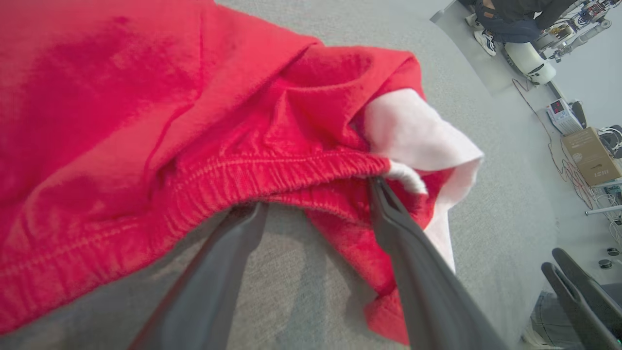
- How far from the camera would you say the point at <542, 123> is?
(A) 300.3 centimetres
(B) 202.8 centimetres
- B
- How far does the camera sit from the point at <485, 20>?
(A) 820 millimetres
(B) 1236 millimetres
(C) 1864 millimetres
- C
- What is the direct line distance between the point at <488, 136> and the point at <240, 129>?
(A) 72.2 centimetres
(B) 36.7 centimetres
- B
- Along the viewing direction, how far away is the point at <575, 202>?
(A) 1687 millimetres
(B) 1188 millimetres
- A
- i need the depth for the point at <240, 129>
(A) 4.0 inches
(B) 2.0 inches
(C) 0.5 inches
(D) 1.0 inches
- A
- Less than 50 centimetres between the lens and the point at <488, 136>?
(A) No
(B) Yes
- B
